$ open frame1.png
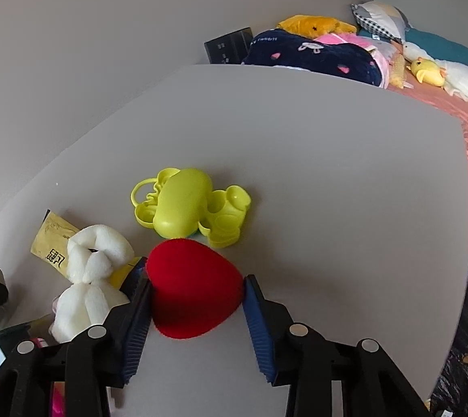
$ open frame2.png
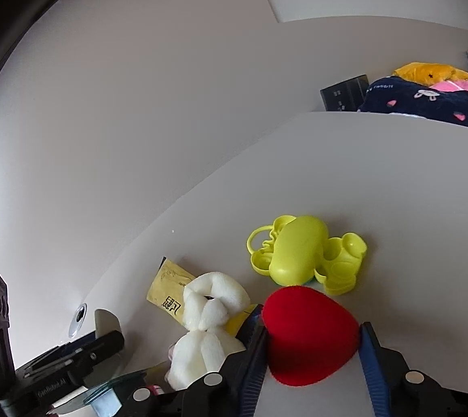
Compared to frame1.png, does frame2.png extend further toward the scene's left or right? Left
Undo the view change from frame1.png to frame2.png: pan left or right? Right
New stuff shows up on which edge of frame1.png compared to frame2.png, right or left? Right
